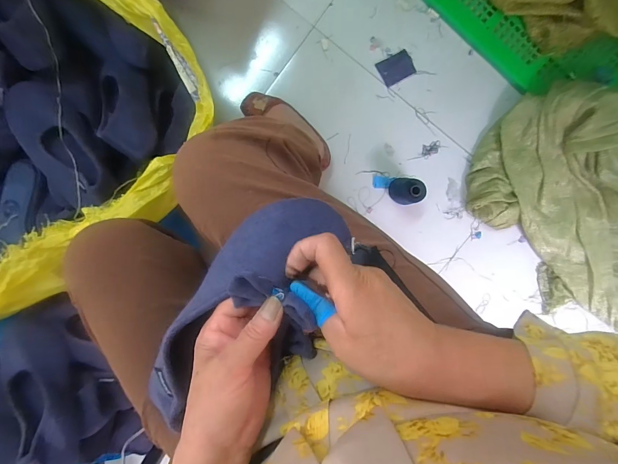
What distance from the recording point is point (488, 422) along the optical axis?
182 millimetres

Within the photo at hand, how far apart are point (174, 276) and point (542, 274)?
0.858 metres

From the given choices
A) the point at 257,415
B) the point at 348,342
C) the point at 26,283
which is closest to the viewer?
the point at 348,342

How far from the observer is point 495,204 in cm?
74.2

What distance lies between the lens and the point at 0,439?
1.470ft

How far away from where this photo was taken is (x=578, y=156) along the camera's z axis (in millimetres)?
720

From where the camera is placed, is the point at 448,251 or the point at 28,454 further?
the point at 448,251

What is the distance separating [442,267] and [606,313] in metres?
0.413

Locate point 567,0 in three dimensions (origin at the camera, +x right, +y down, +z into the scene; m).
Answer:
(0.524, -0.469, 0.645)

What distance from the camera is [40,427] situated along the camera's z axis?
457 mm

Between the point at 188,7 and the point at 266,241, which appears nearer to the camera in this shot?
the point at 266,241

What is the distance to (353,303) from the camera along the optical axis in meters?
0.211

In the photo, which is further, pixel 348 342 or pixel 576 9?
pixel 576 9

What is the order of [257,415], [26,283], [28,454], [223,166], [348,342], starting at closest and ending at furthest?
[348,342]
[257,415]
[223,166]
[28,454]
[26,283]

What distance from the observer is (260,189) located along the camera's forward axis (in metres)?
0.306

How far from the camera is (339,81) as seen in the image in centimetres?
77.8

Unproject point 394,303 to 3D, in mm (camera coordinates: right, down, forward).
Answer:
(59, 50, 221)

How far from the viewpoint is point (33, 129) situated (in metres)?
0.524

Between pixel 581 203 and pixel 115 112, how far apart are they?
3.310 feet

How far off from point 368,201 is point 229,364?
0.618 meters

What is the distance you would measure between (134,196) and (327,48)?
1.888 feet

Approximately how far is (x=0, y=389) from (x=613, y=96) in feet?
4.041

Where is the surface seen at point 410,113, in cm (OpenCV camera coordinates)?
(24.6, -28.5, 76.8)
